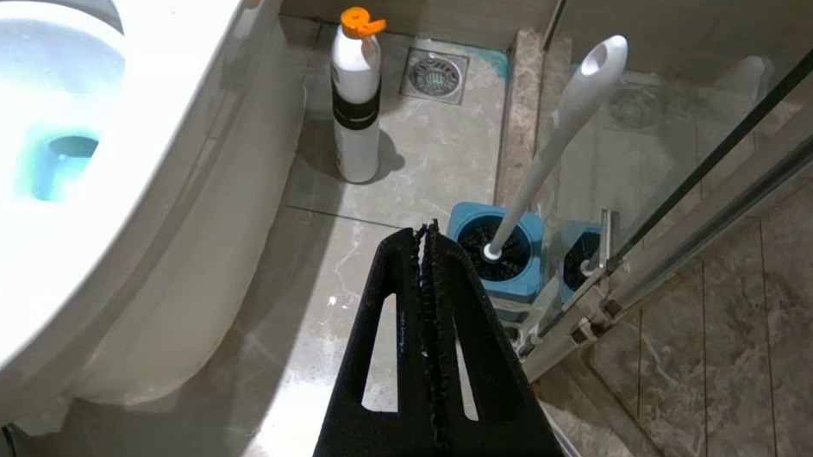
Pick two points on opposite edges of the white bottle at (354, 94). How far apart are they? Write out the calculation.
True size ~ 5.5 cm
Opposite edges: (332, 93), (379, 96)
Size in the image = sqrt((379 - 332)**2 + (96 - 93)**2) = 47 px
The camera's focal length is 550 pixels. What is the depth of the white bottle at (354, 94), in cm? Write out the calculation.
Distance from the camera = focal length * true size / size in the image = 550 * 5.5 / 47 = 64.4 cm
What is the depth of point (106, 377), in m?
0.58
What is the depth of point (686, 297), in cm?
69.8
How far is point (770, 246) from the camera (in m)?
0.73
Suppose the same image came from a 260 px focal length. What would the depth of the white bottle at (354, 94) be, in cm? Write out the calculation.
Distance from the camera = focal length * true size / size in the image = 260 * 5.5 / 47 = 30.4 cm
